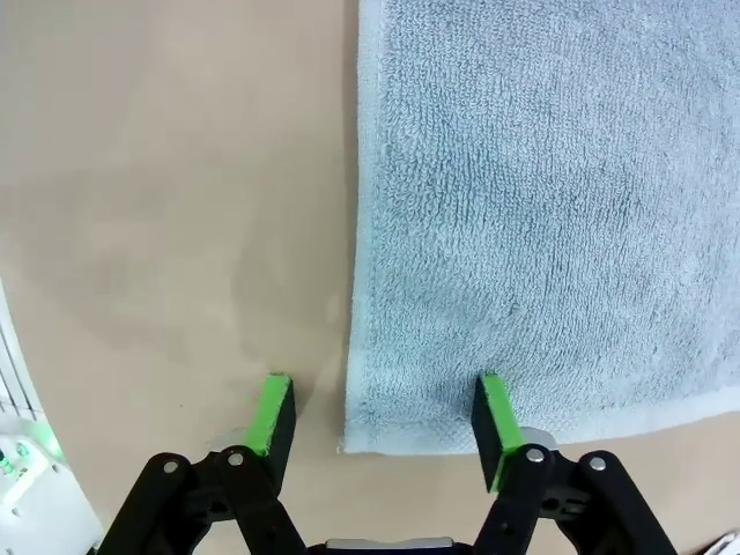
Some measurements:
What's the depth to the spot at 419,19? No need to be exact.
Approximately 10 cm.
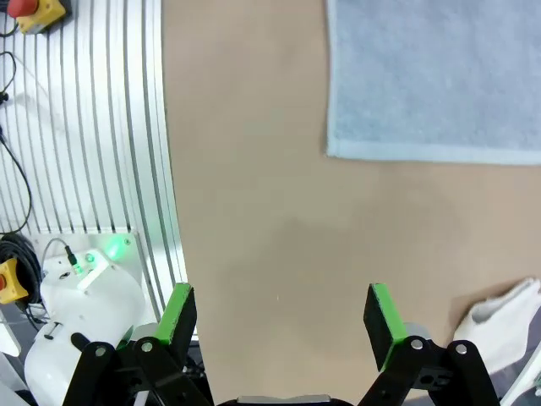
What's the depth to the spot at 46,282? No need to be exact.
Approximately 43 cm.
